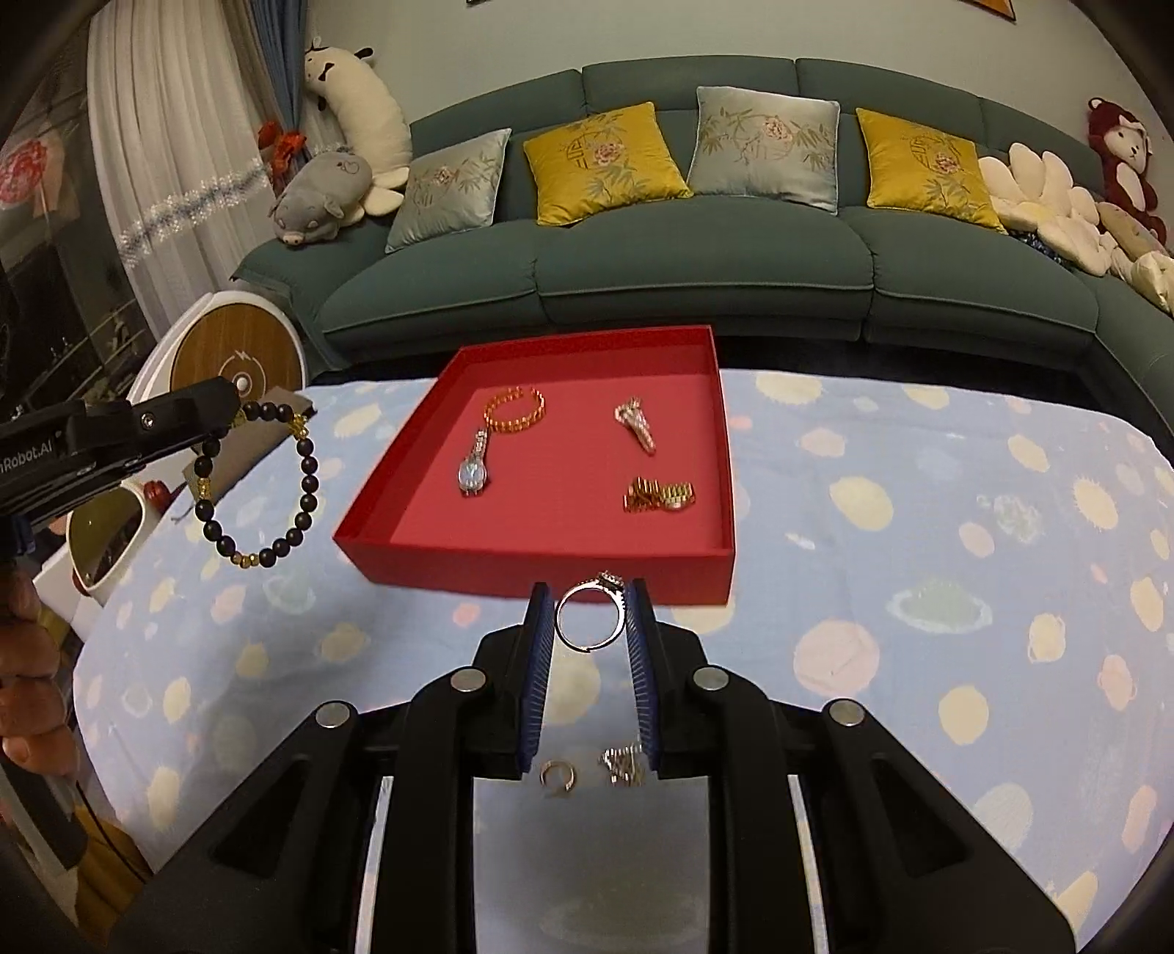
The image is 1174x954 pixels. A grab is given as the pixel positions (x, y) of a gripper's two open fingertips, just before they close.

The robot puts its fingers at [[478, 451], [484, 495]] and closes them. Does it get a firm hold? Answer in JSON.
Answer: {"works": false, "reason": "finger_hits_object"}

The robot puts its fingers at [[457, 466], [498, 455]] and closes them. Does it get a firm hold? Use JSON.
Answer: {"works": true}

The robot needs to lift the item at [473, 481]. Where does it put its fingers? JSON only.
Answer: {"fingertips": [[452, 470], [511, 473]]}

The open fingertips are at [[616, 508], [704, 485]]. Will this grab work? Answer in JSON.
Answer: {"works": true}

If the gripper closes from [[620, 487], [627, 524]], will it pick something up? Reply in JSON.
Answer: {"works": false, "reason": "slips"}

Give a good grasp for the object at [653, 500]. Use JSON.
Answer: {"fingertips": [[656, 475], [656, 524]]}

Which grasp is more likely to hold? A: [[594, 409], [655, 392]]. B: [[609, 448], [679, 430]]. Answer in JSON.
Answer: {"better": "B", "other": "misses"}

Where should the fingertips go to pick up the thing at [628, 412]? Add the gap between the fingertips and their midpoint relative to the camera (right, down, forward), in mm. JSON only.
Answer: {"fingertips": [[614, 434], [660, 423]], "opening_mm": 36, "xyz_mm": [39, -37, 348]}

